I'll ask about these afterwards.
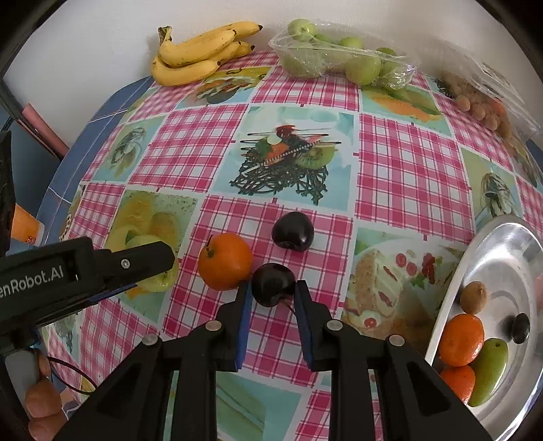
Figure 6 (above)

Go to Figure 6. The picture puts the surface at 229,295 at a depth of 139 mm.
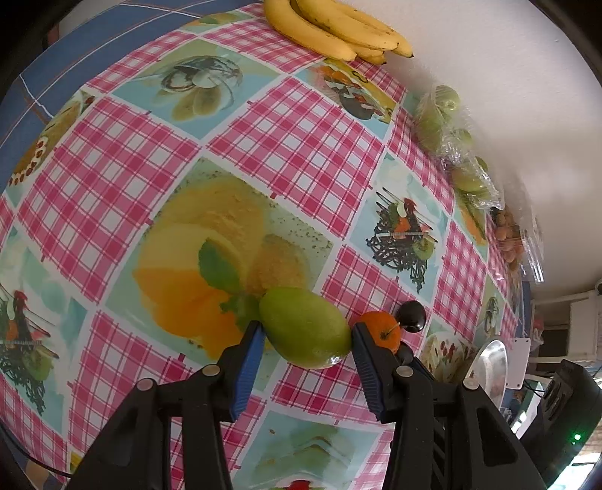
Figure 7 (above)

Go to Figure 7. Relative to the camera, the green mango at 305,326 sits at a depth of 103 mm.
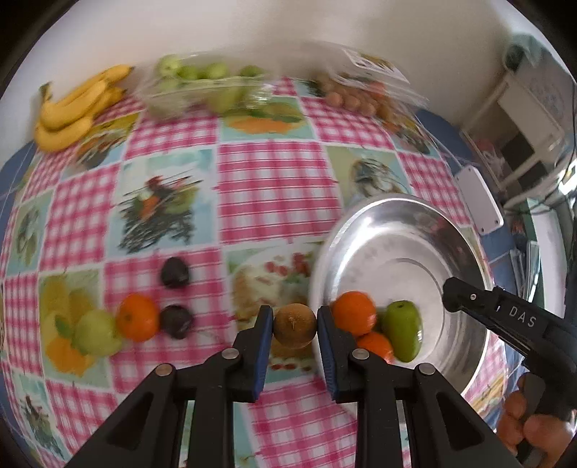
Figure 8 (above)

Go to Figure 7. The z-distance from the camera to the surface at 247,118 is 148 mm.
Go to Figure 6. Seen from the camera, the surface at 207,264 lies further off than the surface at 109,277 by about 56 mm.
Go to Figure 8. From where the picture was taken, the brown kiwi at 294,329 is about 107 mm away.
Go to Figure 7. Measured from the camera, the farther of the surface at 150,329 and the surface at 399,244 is the surface at 399,244.
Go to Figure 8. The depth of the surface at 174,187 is 191 mm.
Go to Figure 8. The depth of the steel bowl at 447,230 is 213 mm.
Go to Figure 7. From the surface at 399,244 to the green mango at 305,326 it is 132 mm.
